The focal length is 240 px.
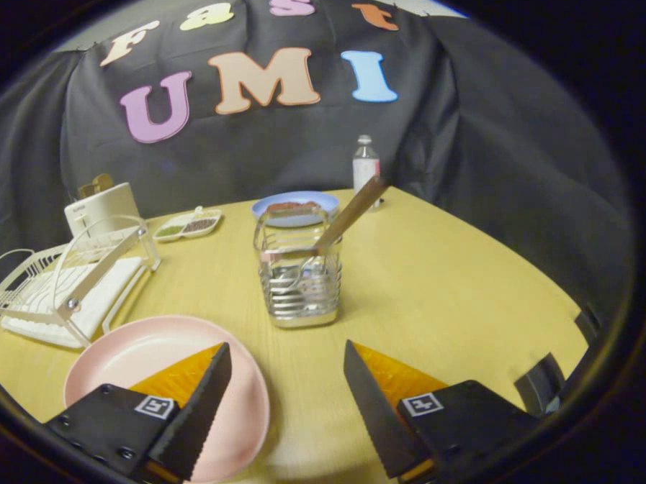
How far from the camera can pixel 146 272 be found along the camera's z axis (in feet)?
1.06

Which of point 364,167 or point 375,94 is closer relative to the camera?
point 364,167

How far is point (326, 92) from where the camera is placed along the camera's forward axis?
26.20 inches

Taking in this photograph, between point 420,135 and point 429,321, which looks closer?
point 429,321

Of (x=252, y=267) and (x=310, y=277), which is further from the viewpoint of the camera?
(x=252, y=267)

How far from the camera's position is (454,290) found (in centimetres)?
27.4

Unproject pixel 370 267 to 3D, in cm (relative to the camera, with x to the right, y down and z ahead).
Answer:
(6.9, 4.1, 33.4)

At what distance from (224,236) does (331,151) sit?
530 mm

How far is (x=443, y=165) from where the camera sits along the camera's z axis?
0.81m

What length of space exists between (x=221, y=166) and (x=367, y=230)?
0.58m

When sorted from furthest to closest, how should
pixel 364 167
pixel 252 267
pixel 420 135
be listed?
pixel 420 135
pixel 364 167
pixel 252 267

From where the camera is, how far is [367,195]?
0.533ft

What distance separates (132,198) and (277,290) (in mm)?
580

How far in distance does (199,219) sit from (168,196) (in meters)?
0.37

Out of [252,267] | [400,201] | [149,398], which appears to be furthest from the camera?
[400,201]

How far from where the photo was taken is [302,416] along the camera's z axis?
0.14m

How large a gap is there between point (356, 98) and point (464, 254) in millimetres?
700

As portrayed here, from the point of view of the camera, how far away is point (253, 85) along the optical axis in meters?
0.61

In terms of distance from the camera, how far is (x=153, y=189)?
2.308 ft

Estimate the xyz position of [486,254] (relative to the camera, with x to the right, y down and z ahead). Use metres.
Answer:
(0.301, 0.019, 0.355)

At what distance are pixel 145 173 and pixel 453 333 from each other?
3.304ft

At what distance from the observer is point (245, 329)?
0.749 ft

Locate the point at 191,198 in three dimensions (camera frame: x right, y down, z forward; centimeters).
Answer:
(-47.8, -19.2, 76.0)
